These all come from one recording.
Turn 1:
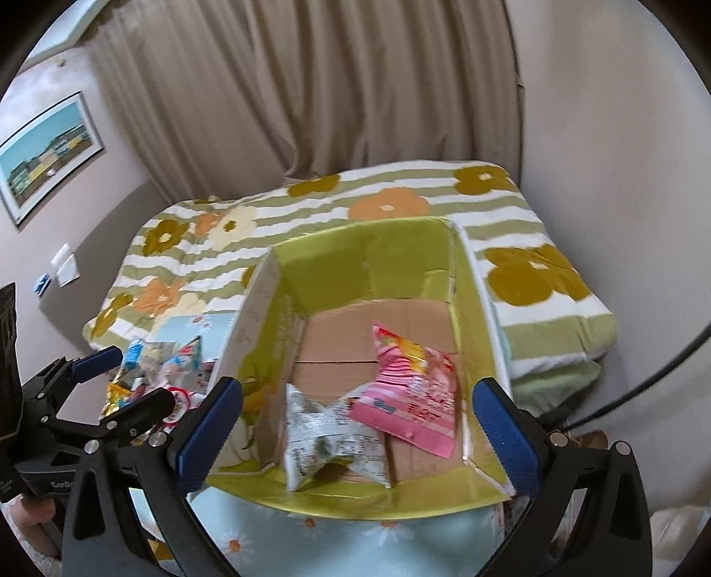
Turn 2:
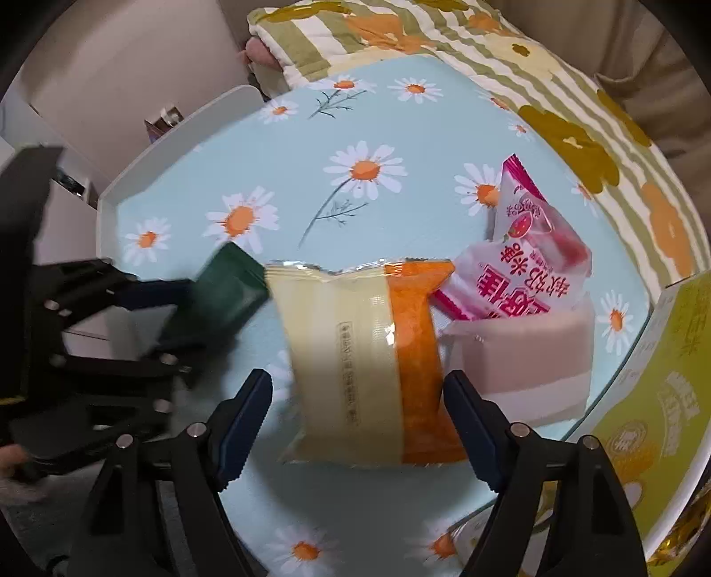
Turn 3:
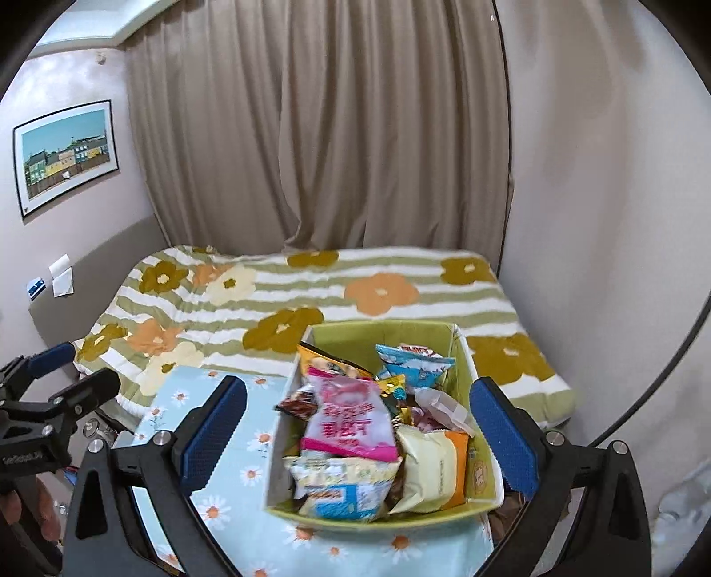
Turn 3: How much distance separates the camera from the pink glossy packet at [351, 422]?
About 27.5cm
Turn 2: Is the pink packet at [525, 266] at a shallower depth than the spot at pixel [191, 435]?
No
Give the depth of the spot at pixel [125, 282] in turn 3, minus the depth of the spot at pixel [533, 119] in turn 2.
69.6cm
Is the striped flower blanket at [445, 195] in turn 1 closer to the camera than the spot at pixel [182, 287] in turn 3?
Yes
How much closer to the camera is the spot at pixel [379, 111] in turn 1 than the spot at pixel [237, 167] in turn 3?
26.6cm
